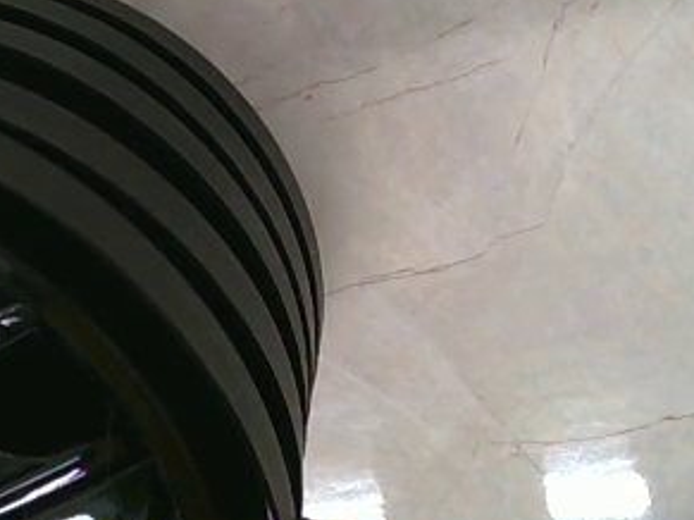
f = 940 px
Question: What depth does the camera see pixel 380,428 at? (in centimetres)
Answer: about 15.6 centimetres

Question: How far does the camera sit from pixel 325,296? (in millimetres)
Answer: about 148 millimetres

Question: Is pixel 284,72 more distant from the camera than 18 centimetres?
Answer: no

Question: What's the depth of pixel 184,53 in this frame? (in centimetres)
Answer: about 12.1 centimetres

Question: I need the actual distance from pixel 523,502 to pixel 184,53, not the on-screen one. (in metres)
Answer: about 0.091 metres

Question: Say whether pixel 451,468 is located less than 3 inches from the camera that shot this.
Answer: no

